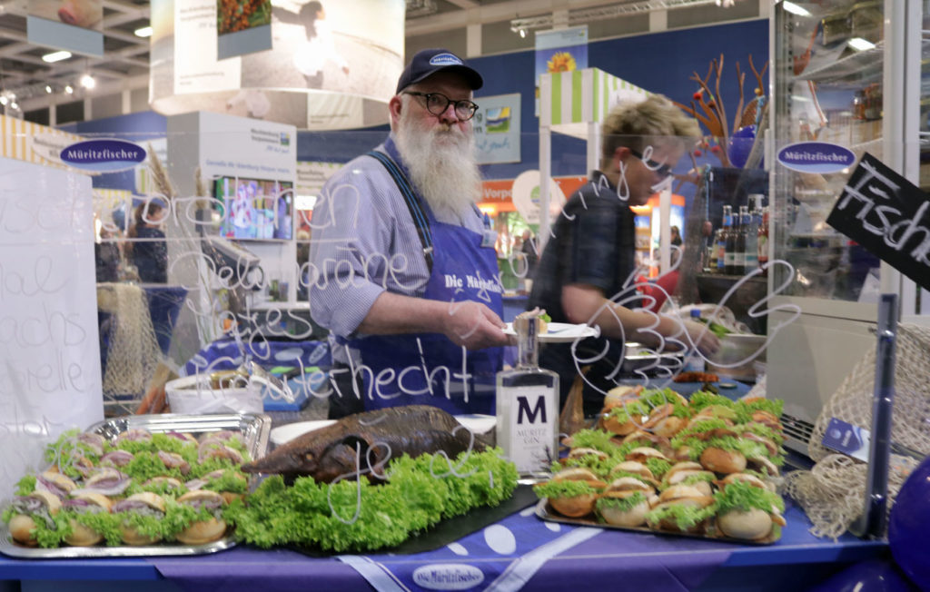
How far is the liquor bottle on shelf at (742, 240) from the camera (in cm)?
145.5
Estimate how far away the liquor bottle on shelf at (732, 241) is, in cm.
144.7
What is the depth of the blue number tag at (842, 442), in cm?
129.3
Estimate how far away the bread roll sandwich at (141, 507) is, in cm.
111.6
